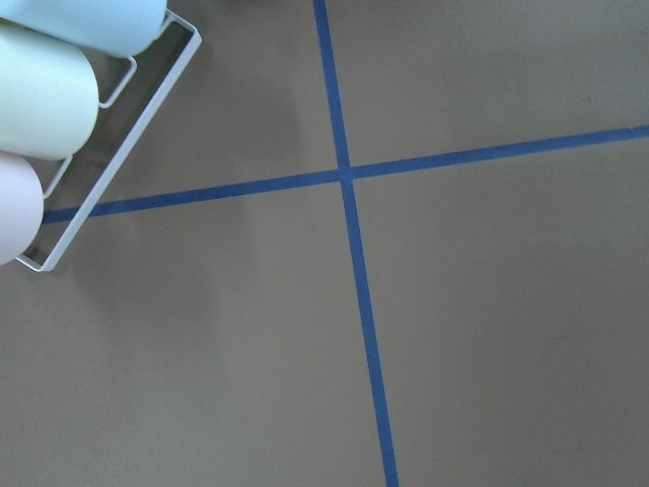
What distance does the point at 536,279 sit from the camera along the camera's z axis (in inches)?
14.83

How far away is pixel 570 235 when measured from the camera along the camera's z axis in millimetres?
378

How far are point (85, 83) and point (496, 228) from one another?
0.308 meters

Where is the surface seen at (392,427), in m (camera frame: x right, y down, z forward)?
(0.054, 0.143, 0.373)

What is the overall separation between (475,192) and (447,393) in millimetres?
162

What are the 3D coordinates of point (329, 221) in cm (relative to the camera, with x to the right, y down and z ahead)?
(0.3, -2.0, 37.9)

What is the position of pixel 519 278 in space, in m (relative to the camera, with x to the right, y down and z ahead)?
(0.155, 0.026, 0.377)

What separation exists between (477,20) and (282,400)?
34.4 centimetres

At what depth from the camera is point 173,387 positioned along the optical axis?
374mm

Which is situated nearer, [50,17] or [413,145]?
[50,17]

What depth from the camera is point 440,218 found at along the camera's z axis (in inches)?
14.90

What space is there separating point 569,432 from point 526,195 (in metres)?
0.191

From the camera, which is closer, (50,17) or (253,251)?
(50,17)

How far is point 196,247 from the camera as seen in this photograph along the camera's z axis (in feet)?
1.239

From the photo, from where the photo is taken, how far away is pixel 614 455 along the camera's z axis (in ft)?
1.219

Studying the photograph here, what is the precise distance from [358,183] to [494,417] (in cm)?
21.5

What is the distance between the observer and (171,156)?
38.0 cm

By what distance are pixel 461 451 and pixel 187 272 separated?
26.0 centimetres

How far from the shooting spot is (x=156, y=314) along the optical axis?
14.80 inches

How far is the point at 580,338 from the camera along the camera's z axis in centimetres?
37.5
